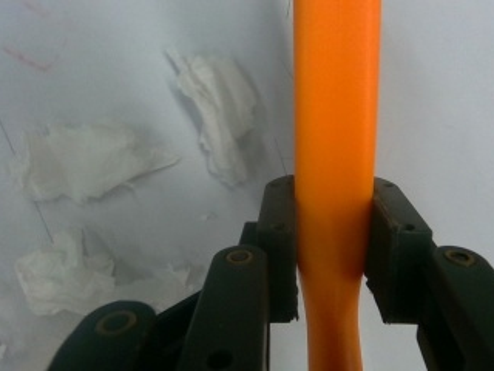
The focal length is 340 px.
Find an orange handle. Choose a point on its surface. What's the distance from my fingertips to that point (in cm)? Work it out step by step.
Where the fingertips would meet: at (325, 211), depth: about 11.2 cm
Orange handle: at (337, 23), depth: about 7.9 cm
Forward = object depth - fingertip depth = 7.9 - 11.2 = -3.3 cm
Right of the fingertips: about 0.0 cm
Down from the fingertips: about -4.7 cm
Total distance = sqrt(forward^2 + right^2 + down^2) = sqrt((-3.3)^2 + 0.0^2 + (-4.7)^2) = 5.7 cm
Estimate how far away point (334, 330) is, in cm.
9.8
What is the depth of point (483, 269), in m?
0.067
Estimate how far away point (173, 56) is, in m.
0.160
